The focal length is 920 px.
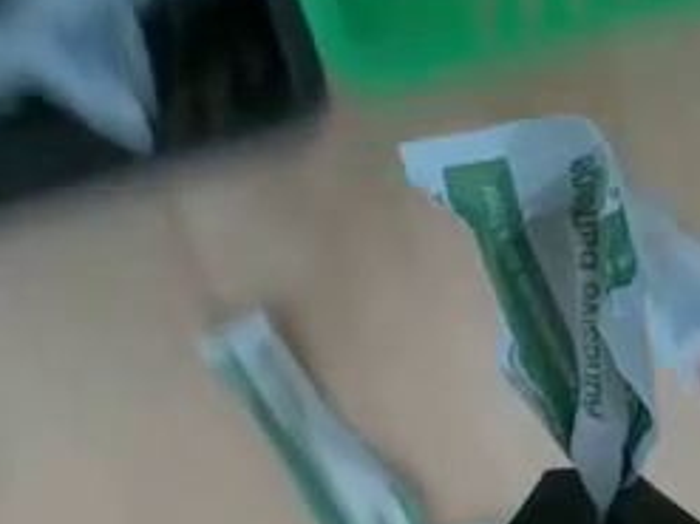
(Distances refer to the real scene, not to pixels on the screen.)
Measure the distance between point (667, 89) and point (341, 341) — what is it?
0.280ft

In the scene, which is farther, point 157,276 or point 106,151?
point 157,276

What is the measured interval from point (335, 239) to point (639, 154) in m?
0.064

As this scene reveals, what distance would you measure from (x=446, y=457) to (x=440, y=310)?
36mm

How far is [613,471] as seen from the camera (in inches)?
3.84

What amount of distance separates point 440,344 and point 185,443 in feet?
0.216

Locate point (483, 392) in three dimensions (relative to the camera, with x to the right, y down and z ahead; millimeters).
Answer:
(30, 29, 198)

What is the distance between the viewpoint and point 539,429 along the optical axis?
0.651 feet

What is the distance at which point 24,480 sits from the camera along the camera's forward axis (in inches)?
9.11

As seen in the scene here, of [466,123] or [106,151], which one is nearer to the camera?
[106,151]

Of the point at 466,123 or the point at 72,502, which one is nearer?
the point at 466,123

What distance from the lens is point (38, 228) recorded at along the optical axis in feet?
0.679

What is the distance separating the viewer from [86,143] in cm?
14.7

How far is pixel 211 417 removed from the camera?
21.4cm

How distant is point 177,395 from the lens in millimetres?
214

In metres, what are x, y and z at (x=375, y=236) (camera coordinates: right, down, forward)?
(0.006, -0.005, 0.191)

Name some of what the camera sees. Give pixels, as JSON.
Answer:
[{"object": "green-printed packet", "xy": [554, 298]}]

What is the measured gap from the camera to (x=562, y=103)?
17.4cm
